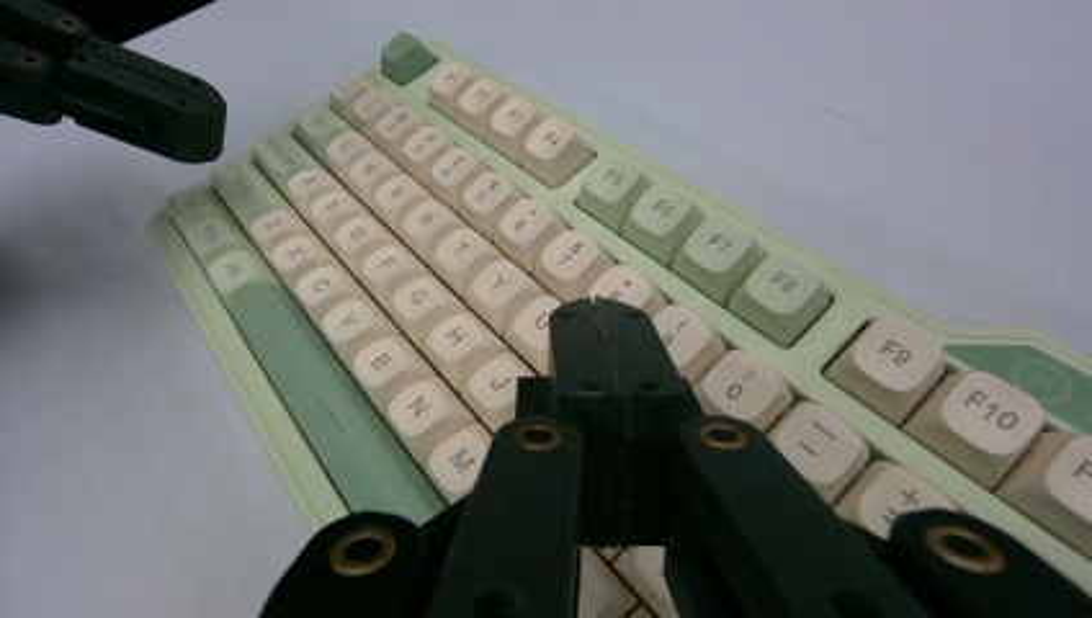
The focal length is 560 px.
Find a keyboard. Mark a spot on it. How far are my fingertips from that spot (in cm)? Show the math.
Where the fingertips would meet: pixel (589, 341), depth ≈ 11.2 cm
Keyboard: pixel (379, 248), depth ≈ 17.5 cm
Forward = object depth − fingertip depth = 17.5 − 11.2 = 6.3 cm
Right of the fingertips ≈ -6.0 cm
Down from the fingertips ≈ -2.5 cm
Total distance = √(forward² + right² + down²) = √(6.3² + (-6.0)² + (-2.5)²) = 9.1 cm
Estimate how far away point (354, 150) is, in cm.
20.4
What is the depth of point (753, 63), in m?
0.247
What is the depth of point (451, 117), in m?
0.208
